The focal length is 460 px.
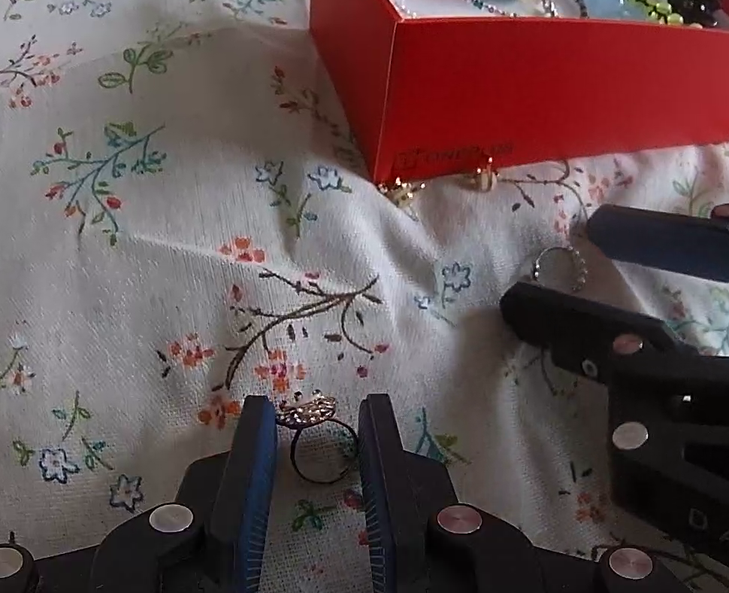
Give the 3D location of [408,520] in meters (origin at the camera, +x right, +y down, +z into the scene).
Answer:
(0.007, 0.036, 0.083)

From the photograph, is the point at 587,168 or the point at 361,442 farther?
the point at 587,168

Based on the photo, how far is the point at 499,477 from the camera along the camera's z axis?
5.08 inches

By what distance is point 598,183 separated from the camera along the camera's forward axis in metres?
0.179

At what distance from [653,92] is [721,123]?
0.058 meters

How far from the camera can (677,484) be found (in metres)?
0.084

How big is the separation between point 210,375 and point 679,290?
14.7 centimetres

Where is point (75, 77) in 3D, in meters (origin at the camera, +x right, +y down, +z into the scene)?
(-0.107, -0.081, 0.174)

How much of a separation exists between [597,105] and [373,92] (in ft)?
0.250

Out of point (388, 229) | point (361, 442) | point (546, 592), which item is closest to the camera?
point (546, 592)

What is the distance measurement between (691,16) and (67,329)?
0.806 ft

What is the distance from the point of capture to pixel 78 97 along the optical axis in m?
0.169

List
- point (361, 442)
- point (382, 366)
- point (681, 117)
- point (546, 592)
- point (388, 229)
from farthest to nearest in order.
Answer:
point (681, 117)
point (388, 229)
point (382, 366)
point (361, 442)
point (546, 592)

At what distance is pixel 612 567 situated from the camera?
0.070m

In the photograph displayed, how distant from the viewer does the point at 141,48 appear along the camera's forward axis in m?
0.182

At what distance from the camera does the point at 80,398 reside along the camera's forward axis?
0.124 m

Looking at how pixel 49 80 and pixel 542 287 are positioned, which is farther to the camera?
pixel 49 80

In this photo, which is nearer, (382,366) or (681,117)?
(382,366)

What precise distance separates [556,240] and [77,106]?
0.169m

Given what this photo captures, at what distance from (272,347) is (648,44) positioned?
5.72 inches

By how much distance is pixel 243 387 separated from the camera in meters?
0.130

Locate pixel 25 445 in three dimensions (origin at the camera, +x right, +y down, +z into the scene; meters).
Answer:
(-0.083, 0.039, 0.116)

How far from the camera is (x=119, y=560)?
0.222 ft
